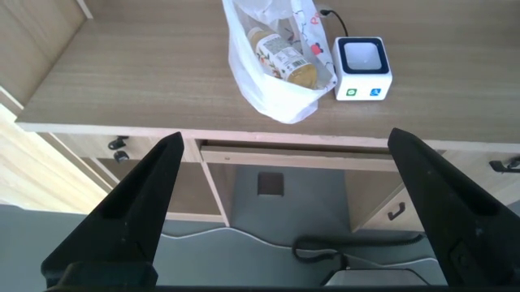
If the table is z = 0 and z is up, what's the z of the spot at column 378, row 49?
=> Relative to the table, the height of the spot at column 378, row 49 is 6.5cm.
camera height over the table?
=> The camera is 38.3cm above the table.
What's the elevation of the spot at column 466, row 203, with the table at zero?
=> Measured up from the table, the spot at column 466, row 203 is at 30.5cm.
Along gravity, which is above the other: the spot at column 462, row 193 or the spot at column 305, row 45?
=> Of the spot at column 462, row 193 and the spot at column 305, row 45, the spot at column 462, row 193 is higher.
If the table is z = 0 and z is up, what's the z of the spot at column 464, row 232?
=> Measured up from the table, the spot at column 464, row 232 is at 30.2cm.
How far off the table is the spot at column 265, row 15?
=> Relative to the table, the height of the spot at column 265, row 15 is 3.3cm.
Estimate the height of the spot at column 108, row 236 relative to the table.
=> Measured up from the table, the spot at column 108, row 236 is at 30.6cm.
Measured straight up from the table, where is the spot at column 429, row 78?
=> The spot at column 429, row 78 is 0.0cm above the table.
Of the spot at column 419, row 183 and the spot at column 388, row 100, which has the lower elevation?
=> The one that's lower is the spot at column 388, row 100.
